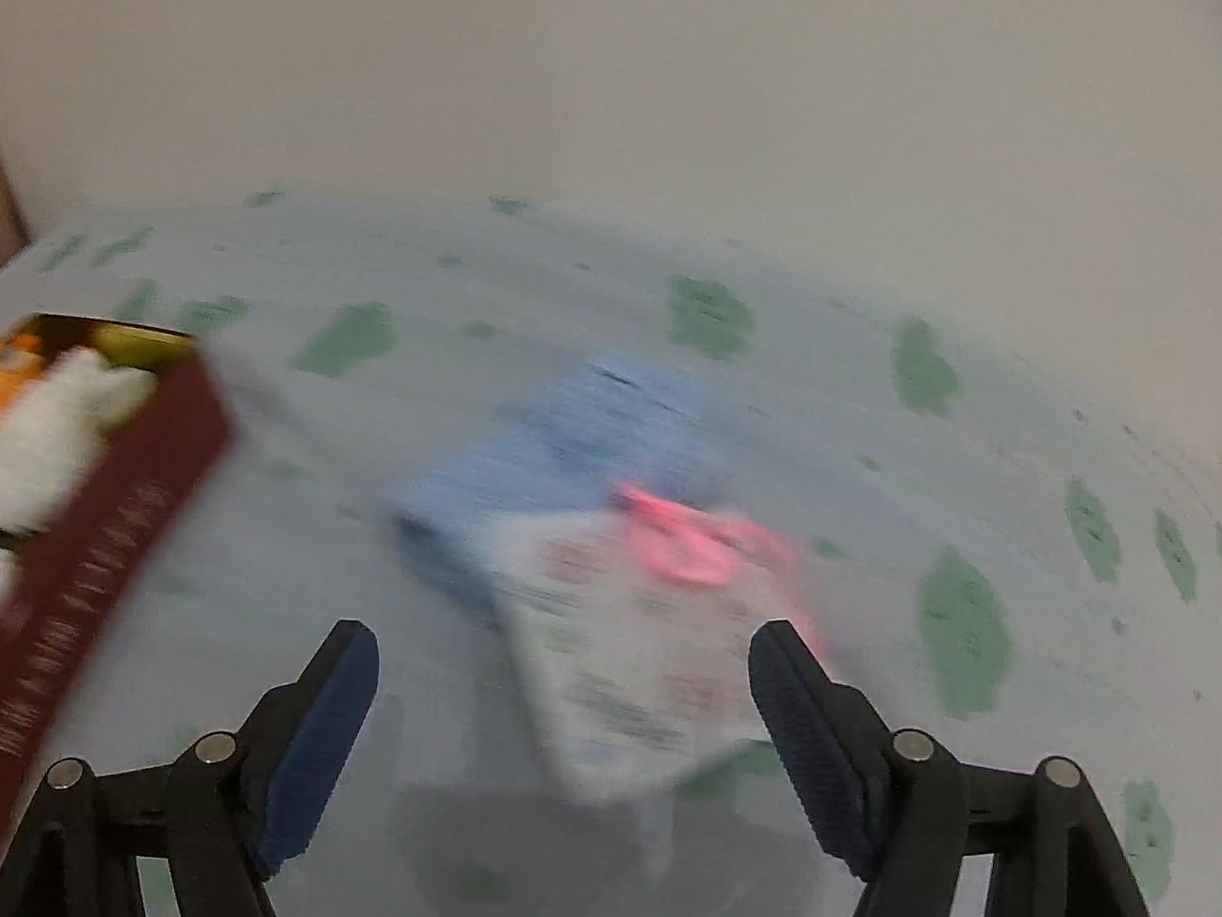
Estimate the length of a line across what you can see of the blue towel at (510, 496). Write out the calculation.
Physical size ≈ 11.5 cm
Opposite edges: (402, 548), (702, 407)
Size in the image = sqrt((702 - 402)^2 + (548 - 407)^2) = 331 px
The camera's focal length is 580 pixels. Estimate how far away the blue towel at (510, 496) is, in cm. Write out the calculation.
Depth = focal length * physical size / size in the image = 580 * 11.5 / 331 = 20.2 cm
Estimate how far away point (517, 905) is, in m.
0.12
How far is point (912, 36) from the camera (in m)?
0.19
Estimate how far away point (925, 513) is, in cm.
20.8
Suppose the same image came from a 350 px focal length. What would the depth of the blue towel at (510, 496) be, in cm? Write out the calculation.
Depth = focal length * physical size / size in the image = 350 * 11.5 / 331 = 12.2 cm
